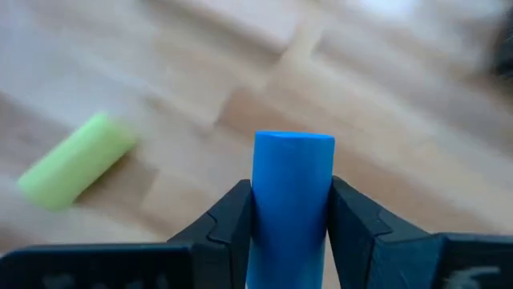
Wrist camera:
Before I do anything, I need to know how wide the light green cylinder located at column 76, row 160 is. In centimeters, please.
3.1 cm
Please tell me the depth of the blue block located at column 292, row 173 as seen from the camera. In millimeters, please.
87 mm
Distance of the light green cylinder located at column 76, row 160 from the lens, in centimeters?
15.5 cm
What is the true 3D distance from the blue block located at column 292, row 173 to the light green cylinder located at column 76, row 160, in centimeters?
13.9 cm
